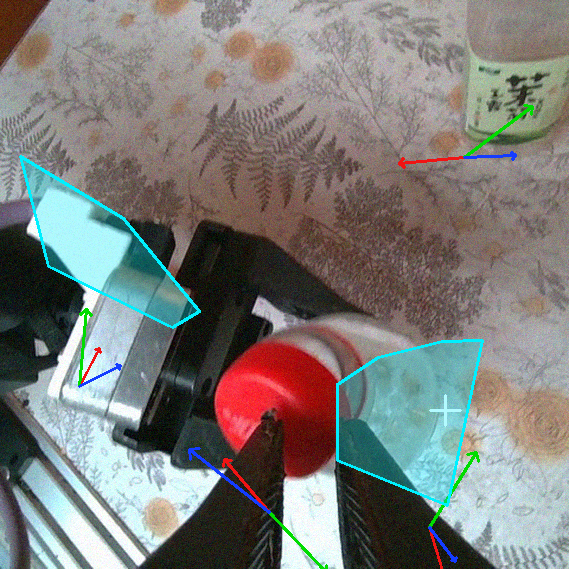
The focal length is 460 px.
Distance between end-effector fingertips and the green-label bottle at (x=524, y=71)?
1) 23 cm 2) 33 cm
1

